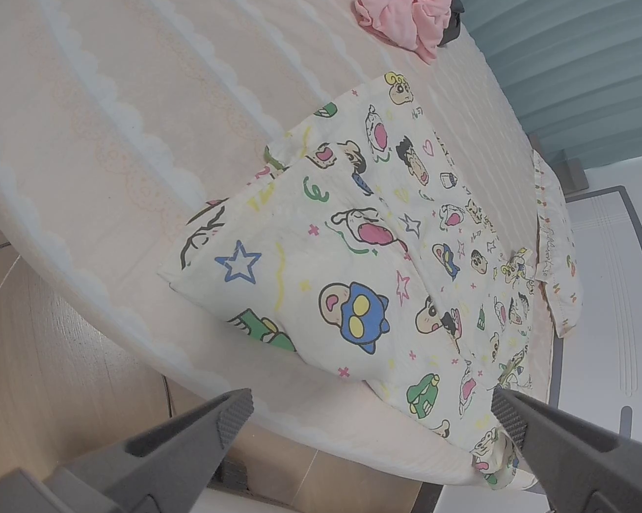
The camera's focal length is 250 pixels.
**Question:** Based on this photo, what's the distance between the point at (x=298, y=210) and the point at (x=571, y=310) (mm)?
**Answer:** ~975mm

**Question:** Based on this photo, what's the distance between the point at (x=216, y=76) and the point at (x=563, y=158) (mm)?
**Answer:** ~1938mm

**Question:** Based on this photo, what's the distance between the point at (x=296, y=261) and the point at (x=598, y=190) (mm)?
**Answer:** ~1691mm

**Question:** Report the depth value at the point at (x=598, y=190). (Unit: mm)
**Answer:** ~854mm

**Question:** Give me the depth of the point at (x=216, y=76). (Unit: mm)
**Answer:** ~157mm

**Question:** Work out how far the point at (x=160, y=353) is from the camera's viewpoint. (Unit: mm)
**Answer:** ~128mm

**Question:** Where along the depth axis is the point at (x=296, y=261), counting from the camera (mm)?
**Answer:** ~153mm

